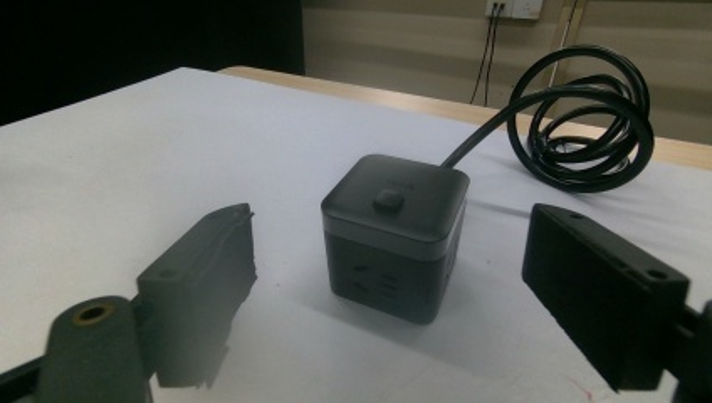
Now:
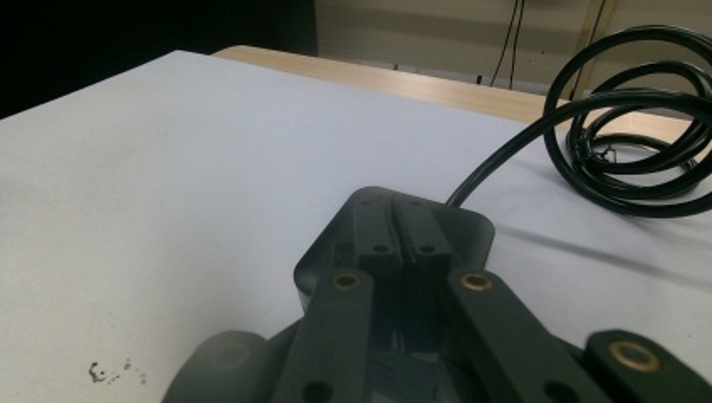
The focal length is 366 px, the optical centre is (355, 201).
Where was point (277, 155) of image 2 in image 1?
[285, 149]
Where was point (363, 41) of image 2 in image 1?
[348, 71]
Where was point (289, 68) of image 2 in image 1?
[288, 84]
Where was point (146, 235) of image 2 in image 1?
[174, 209]
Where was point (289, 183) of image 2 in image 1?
[297, 171]
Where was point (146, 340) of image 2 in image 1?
hidden
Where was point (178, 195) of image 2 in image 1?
[199, 179]
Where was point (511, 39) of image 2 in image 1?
[483, 73]
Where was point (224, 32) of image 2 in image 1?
[219, 56]
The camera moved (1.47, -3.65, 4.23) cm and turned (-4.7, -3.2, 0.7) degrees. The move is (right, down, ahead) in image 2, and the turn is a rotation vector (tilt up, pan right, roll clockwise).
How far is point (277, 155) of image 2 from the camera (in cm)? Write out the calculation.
In image 1: (285, 149)
Lens distortion: small
With the camera's turn undone = (285, 149) rotated by (4.7, 3.2, -0.7) degrees = (304, 119)
Parallax in y = 119 - 155 = -36 px
Pixels from centre = 119 - 201 = -82 px
Depth = (focal length * move down - pixels from centre * move ahead) / parallax = (366 * (-3.65) - (-82) * 4.23) / (-36) = (-1335.9 - (-346.86)) / (-36) = -989.04 / (-36) = 27.5 cm
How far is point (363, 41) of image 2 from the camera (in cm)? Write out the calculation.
In image 1: (348, 71)
Lens distortion: small
With the camera's turn undone = (348, 71) rotated by (4.7, 3.2, -0.7) degrees = (367, 36)
Parallax in y = 36 - 41 = -5 px, too small to triangulate
Estimated depth ≈ 149.4 cm
